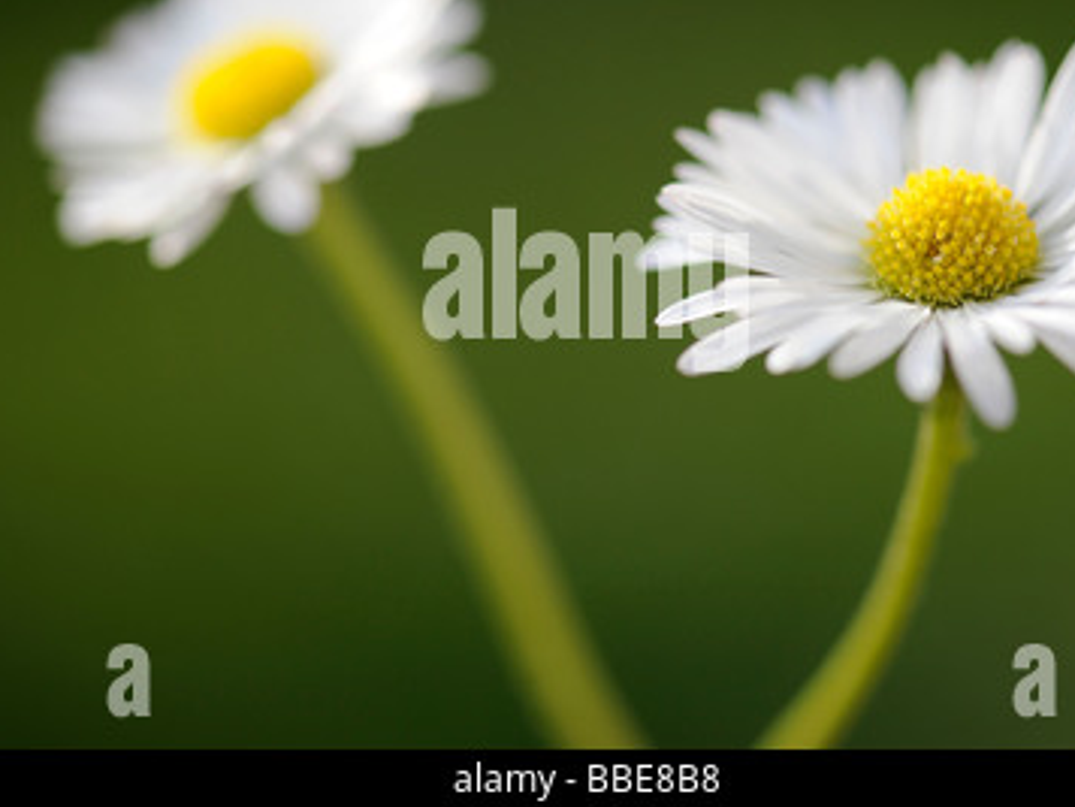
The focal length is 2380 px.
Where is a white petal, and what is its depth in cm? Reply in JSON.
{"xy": [1061, 116], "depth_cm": 9.6}
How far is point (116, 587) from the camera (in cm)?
14.5
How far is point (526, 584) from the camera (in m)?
0.108
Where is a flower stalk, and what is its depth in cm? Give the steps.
Location: (886, 587)
Endpoints: (810, 748), (964, 400)
Apparent size = sqrt((964 - 810)^2 + (748 - 400)^2) = 381 px
True size: about 1.4 cm
Distance from the camera = focal length * true size / apparent size = 2380 * 1.4 / 381 = 8.7 cm
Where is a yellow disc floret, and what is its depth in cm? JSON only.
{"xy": [952, 240], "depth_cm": 9.3}
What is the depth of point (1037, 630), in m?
0.135
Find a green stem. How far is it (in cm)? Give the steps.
Location: (472, 488)
Endpoints: (327, 197), (605, 748)
Apparent size = sqrt((605 - 327)^2 + (748 - 197)^2) = 617 px
True size: about 2.9 cm
Distance from the camera = focal length * true size / apparent size = 2380 * 2.9 / 617 = 11.2 cm
